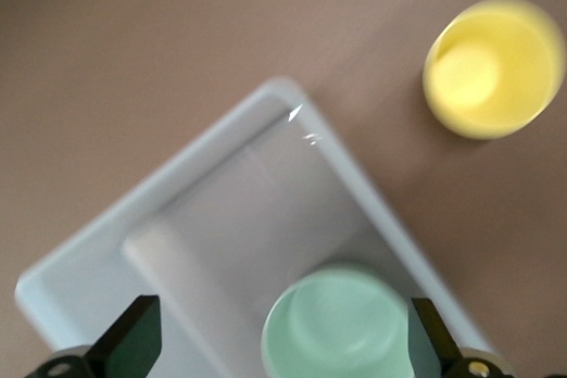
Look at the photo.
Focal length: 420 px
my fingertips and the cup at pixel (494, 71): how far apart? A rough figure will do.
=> 0.25 meters
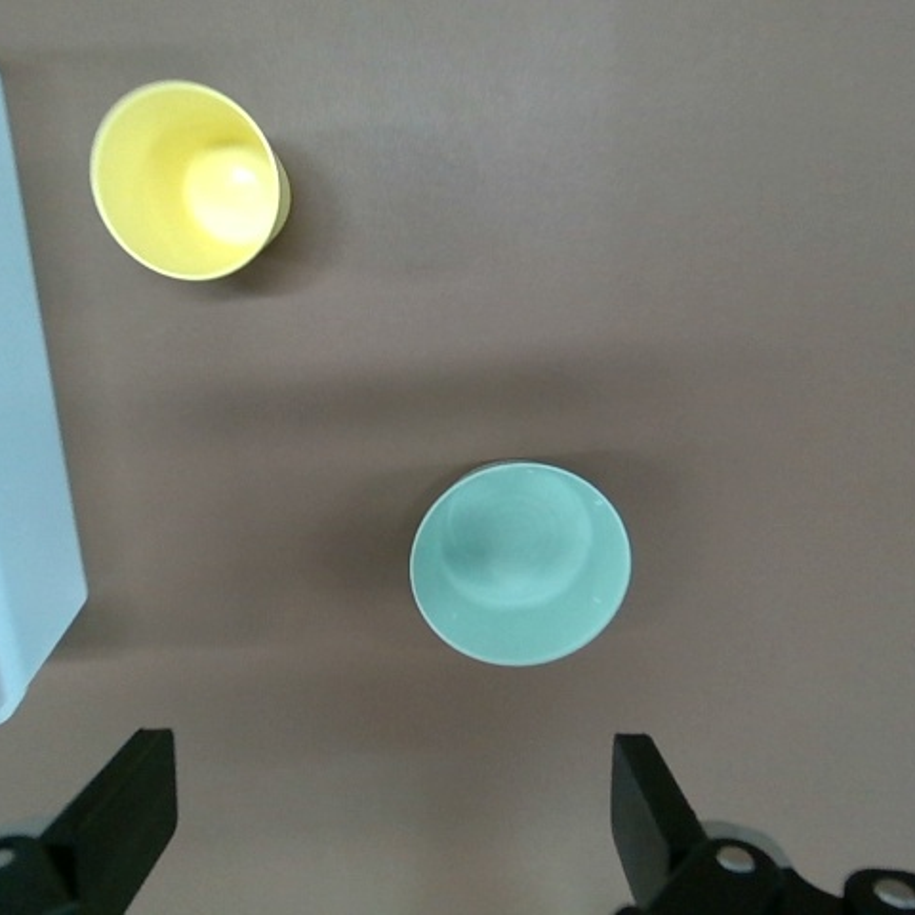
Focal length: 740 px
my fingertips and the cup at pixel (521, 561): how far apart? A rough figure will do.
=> 0.30 meters
